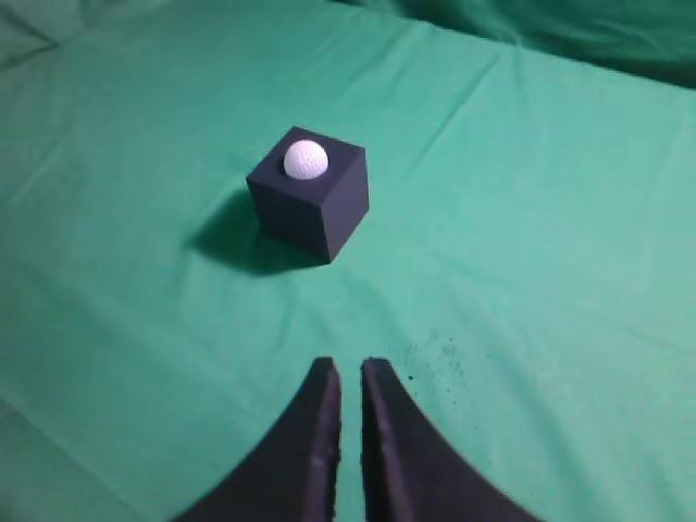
How far away does pixel (311, 139) sit from the point where this was shot?
~50.4 cm
is the camera less than 100 cm away from the ball at pixel (306, 160)
Yep
Compare pixel (567, 385) with pixel (154, 234): which one is closer to the camera?
Pixel (567, 385)
Estimate how far from the lens pixel (22, 473) is.
~40.6 cm
Is the cube at pixel (332, 208) at less than 20 cm from the camera?
Nope
The ball at pixel (306, 160) and the cube at pixel (332, 208): distance?
~4.7 cm
Which is farther away in this picture, pixel (619, 451) or pixel (325, 27)?
Pixel (325, 27)
